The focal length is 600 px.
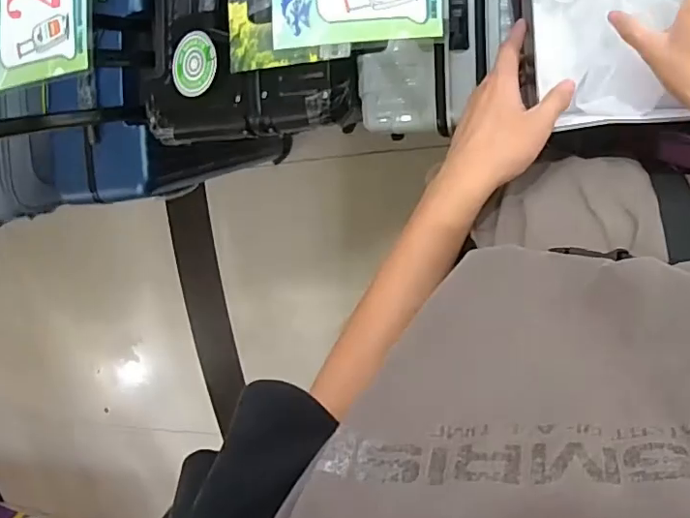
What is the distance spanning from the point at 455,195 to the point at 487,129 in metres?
0.058

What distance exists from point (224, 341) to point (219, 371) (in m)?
0.123

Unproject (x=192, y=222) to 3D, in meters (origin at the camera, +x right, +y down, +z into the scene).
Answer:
(-0.477, -0.107, 1.793)

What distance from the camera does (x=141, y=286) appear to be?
1955mm

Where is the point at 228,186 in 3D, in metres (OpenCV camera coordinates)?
(-0.346, -0.204, 1.713)

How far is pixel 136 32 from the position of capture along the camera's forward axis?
3.043 feet

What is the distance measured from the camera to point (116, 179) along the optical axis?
0.989m

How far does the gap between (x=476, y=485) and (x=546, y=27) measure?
43.4 cm

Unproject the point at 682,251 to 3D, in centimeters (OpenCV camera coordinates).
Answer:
(23.7, -0.6, 37.5)

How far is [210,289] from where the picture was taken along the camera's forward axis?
1.842 meters

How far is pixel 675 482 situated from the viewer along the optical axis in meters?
0.189

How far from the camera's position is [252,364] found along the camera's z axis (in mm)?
1863

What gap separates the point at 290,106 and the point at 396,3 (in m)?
0.370

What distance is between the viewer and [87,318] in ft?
7.188

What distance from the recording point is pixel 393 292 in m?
0.437

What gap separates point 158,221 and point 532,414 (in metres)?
1.736

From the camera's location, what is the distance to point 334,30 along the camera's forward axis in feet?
1.518
